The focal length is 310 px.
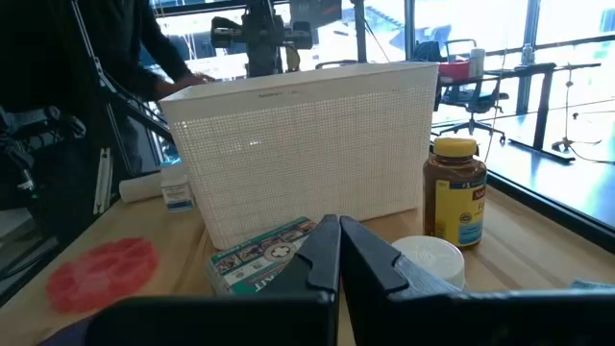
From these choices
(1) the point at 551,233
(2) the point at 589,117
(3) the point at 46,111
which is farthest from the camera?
(2) the point at 589,117

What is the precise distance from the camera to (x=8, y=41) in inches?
24.72

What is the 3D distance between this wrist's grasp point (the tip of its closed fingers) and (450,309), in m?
0.073

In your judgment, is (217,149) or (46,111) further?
(46,111)

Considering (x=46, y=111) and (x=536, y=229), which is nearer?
(x=536, y=229)

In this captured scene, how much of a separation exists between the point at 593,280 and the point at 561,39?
4478mm

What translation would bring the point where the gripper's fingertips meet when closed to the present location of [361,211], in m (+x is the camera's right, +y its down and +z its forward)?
(0.062, 0.038, 0.360)

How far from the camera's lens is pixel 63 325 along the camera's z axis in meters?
0.340

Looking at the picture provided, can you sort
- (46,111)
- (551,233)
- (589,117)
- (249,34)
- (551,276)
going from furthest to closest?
(589,117), (46,111), (249,34), (551,233), (551,276)

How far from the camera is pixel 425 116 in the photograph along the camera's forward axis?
1.393 ft

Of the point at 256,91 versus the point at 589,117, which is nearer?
the point at 256,91

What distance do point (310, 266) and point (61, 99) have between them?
867 mm

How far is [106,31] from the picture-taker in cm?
67.5

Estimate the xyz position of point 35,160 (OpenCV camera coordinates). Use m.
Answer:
(-0.660, -0.033, 0.730)

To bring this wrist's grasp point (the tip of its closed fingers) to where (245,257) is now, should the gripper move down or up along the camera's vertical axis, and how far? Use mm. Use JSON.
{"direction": "down", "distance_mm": 71}

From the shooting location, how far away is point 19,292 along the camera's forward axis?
404mm

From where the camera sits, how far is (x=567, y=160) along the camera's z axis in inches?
106.08

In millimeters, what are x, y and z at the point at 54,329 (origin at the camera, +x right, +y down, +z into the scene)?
(-282, 168, 335)

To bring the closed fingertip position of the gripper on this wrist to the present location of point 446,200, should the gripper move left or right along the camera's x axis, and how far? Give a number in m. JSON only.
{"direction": "right", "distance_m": 0.144}

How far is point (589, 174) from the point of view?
94.33 inches

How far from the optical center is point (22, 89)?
66.3 cm

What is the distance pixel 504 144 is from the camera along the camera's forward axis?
129.19 inches

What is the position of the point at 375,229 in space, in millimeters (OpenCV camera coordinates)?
(90, 80, 453)

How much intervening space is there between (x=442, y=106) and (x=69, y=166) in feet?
12.292

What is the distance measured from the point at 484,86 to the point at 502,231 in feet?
11.260

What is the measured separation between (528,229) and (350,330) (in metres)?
0.286

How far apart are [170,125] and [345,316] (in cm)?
28.6
